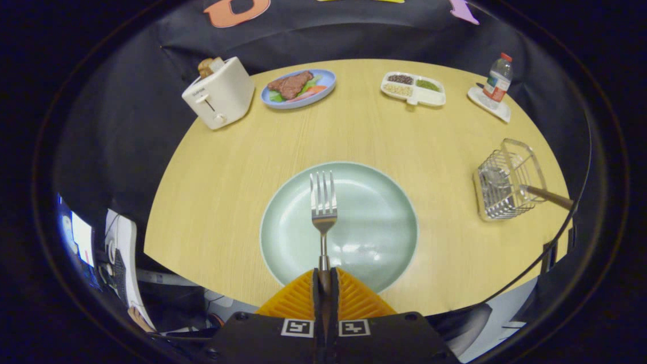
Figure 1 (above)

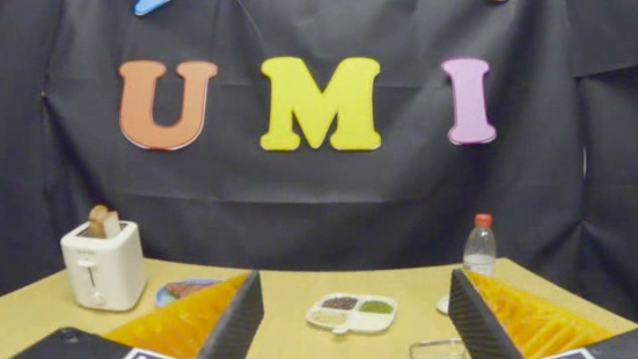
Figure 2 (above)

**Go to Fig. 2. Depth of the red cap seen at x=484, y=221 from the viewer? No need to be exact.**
62 cm

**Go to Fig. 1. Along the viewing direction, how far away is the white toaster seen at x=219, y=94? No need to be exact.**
31 cm

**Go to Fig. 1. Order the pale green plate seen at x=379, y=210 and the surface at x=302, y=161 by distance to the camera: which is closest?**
The pale green plate seen at x=379, y=210

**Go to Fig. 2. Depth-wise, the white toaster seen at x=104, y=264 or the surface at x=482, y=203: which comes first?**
The white toaster seen at x=104, y=264

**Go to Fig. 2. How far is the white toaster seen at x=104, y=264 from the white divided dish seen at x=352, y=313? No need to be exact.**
45 cm

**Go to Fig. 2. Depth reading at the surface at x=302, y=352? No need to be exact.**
53 cm

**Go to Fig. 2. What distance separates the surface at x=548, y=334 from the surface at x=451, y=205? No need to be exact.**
105 cm

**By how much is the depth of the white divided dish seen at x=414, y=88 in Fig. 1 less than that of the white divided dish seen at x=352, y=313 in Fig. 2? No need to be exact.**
30 cm

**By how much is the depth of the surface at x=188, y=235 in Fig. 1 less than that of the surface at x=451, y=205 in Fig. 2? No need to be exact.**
81 cm

